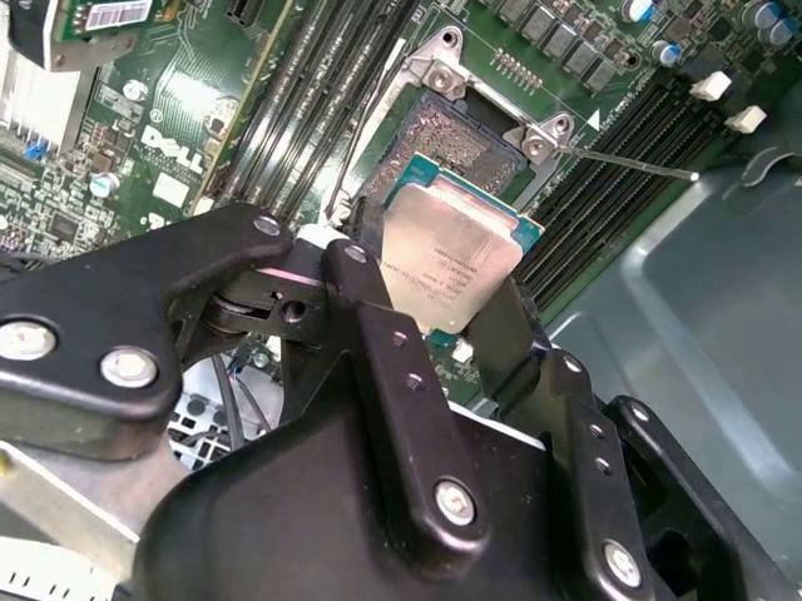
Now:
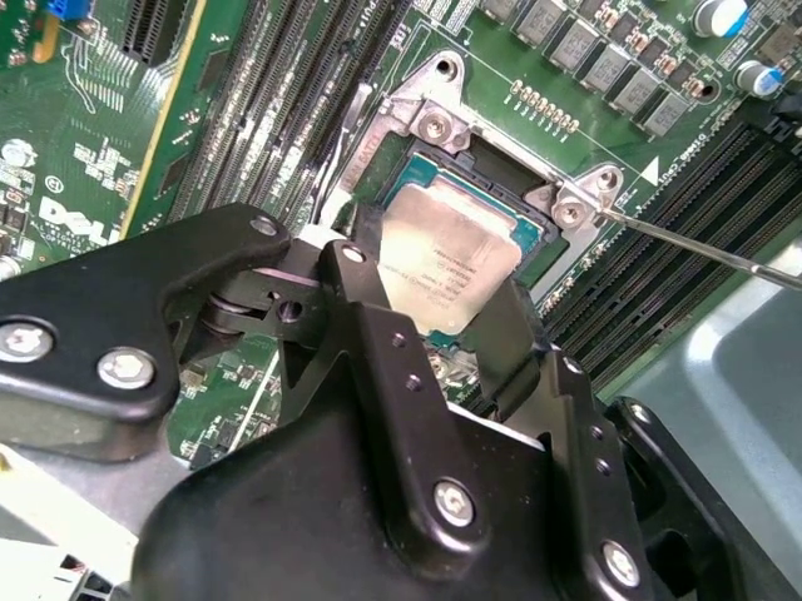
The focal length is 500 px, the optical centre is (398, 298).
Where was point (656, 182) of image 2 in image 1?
[598, 128]
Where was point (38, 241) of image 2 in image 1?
[137, 160]
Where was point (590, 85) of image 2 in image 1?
[550, 54]
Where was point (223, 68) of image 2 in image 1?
[295, 29]
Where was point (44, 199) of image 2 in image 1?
[147, 127]
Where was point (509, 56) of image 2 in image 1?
[494, 31]
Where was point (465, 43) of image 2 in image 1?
[463, 20]
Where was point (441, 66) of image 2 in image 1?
[446, 37]
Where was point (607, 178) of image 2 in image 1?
[562, 124]
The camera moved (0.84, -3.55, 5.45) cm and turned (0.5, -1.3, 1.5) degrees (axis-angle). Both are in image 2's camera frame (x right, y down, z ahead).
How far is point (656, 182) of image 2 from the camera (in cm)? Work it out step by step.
In image 1: (598, 128)
Lens distortion: small
Corrected for the turn = (598, 128) rotated by (-0.5, 1.3, -1.5) degrees = (606, 126)
Shift in y = 126 − 182 = -56 px
Pixels from centre = 126 − 298 = -172 px
Depth = (focal length × move down − pixels from centre × move ahead) ÷ shift = (500 × (-3.55) − (-172) × 5.45) ÷ (-56) = (-1775 − (-937.4)) ÷ (-56) = -837.6 ÷ (-56) = 15.0 cm
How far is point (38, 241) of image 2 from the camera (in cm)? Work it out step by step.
In image 1: (137, 160)
Lens distortion: small
Corrected for the turn = (137, 160) rotated by (-0.5, 1.3, -1.5) degrees = (148, 173)
Shift in x = 148 − 38 = 110 px
Pixels from centre = 148 − 398 = -250 px
Depth = (focal length × move right − pixels from centre × move ahead) ÷ shift = (500 × 0.84 − (-250) × 5.45) ÷ 110 = (420 − (-1362.5)) ÷ 110 = 1782.5 ÷ 110 = 16.2 cm
